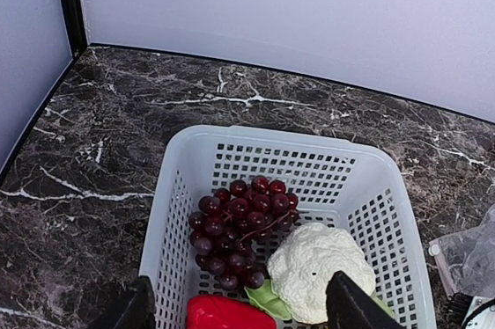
The approach-axis offset between the TCP and the cauliflower at (317, 251) is 14.0 cm.
The TCP must translate sideways to align with the cauliflower at (317, 251), by 7.8 cm right.
